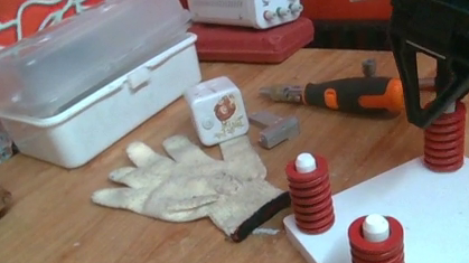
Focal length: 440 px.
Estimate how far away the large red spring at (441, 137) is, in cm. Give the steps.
Physical size ≈ 2.8 cm
Endpoints: (424, 137), (463, 137)
Size in the image = 463 − 424 = 39 px
Depth = focal length × physical size ÷ size in the image = 440 × 2.8 ÷ 39 = 31.6 cm
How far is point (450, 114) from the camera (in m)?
0.321
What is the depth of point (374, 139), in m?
0.436
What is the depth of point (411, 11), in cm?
26.5
